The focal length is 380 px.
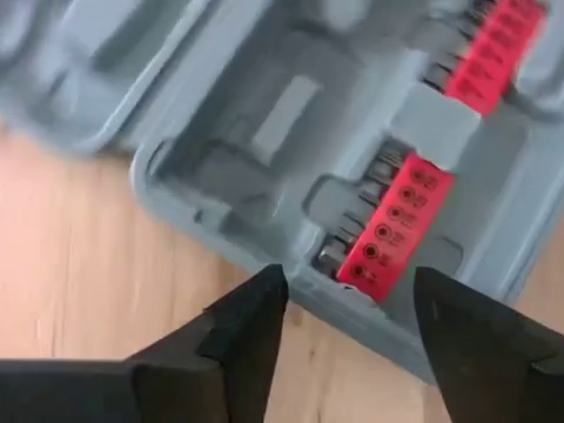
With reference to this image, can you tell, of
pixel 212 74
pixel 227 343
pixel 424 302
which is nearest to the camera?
pixel 227 343

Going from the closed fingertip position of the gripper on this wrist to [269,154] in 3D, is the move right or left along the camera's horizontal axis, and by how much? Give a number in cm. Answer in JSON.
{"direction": "left", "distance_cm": 2.3}

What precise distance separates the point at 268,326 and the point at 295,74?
9.0cm

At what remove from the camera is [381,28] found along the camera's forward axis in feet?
0.447

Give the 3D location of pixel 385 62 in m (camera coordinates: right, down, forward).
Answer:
(0.038, -0.054, 0.135)

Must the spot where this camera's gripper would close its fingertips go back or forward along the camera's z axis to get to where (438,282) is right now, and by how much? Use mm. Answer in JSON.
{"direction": "back", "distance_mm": 20}

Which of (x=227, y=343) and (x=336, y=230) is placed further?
(x=336, y=230)

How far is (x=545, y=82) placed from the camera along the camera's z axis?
0.417ft

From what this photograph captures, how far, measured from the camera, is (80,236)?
14.2 centimetres

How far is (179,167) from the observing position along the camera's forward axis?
12.1cm

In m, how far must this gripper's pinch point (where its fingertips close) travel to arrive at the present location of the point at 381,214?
0.027

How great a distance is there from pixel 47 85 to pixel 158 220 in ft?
0.194

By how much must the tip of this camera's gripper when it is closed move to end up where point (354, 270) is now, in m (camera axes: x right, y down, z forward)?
(0.004, -0.001, 0.012)

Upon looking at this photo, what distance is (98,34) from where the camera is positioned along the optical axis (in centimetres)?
13.5

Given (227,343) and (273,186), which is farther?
(273,186)

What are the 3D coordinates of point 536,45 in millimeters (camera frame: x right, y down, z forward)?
(91, -59, 128)

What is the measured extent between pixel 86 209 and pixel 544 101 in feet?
0.556

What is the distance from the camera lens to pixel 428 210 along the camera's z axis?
121 millimetres

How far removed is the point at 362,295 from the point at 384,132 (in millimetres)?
54

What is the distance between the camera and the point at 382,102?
0.130 m

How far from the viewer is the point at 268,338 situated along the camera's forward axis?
0.286ft

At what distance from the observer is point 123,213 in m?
0.142

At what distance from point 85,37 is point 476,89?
0.443 ft

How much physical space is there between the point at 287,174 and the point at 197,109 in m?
0.035

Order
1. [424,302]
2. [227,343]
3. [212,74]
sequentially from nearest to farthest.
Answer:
[227,343]
[424,302]
[212,74]

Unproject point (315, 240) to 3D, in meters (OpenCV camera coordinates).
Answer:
(0.011, 0.009, 0.124)
